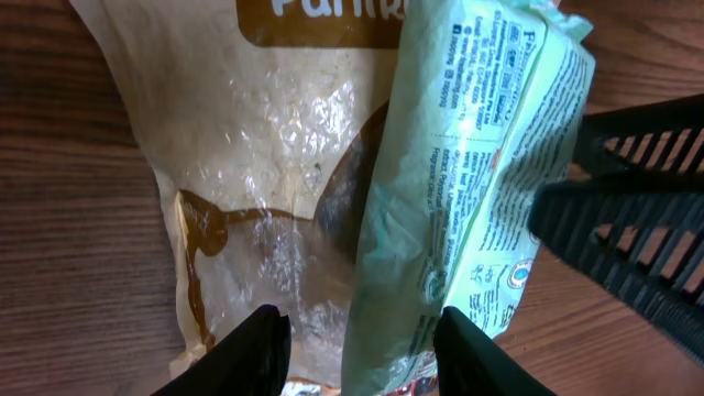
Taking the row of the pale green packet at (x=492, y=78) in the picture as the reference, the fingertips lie below it.
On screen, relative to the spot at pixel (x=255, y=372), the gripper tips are higher.
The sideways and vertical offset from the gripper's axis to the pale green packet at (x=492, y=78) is 1.4in right and 2.4in up.
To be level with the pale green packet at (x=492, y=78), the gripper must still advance 0.8in.
